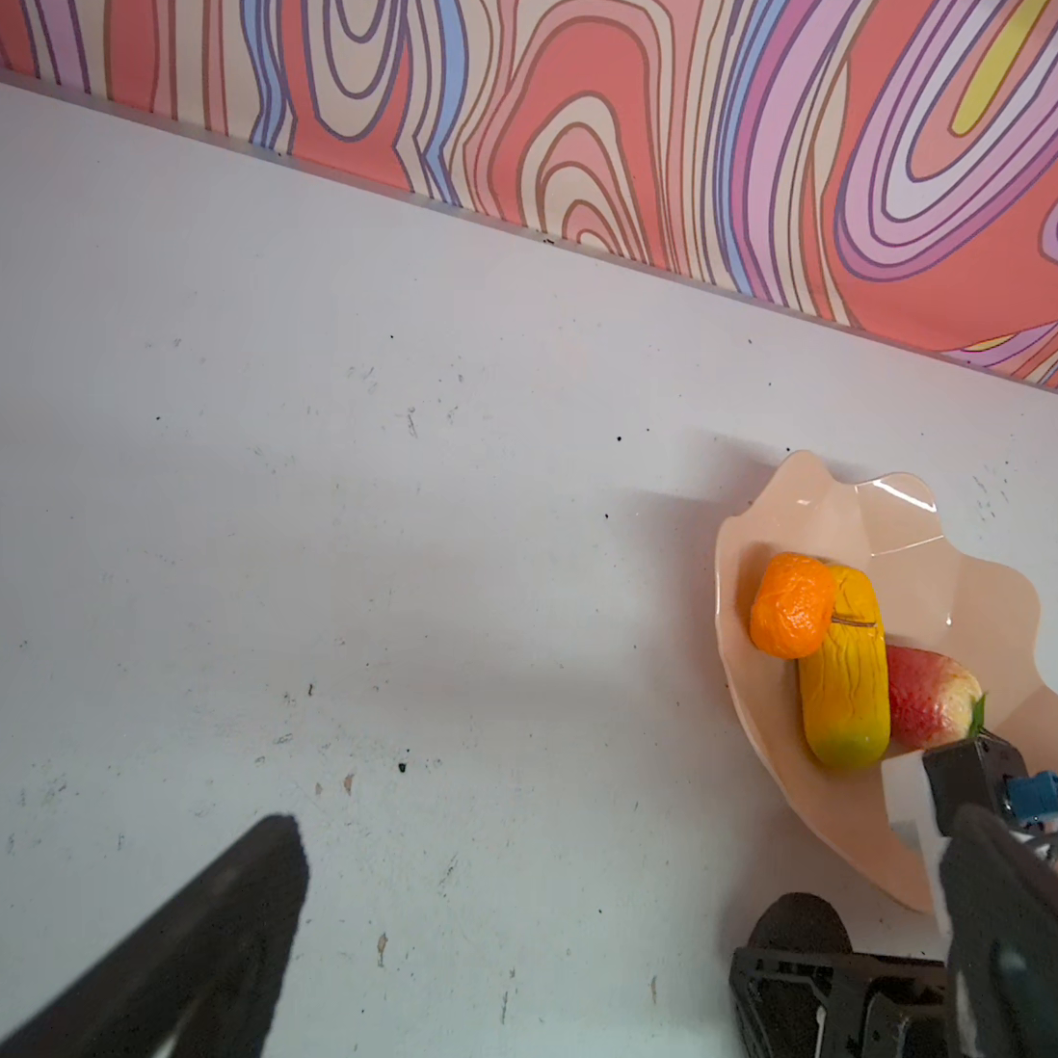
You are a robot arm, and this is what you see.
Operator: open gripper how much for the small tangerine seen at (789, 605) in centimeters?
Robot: To grasp the small tangerine seen at (789, 605), the gripper must open about 4.5cm.
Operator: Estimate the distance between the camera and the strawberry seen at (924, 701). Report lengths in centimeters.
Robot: The camera depth at the strawberry seen at (924, 701) is 37.6cm.
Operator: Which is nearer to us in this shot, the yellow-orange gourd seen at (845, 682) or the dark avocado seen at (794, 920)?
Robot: Of the two, the yellow-orange gourd seen at (845, 682) and the dark avocado seen at (794, 920), the one nearest the camera is the dark avocado.
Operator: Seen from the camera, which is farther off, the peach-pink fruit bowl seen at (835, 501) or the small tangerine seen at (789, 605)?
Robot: Between the small tangerine seen at (789, 605) and the peach-pink fruit bowl seen at (835, 501), the one that lies farther from the camera is the peach-pink fruit bowl.
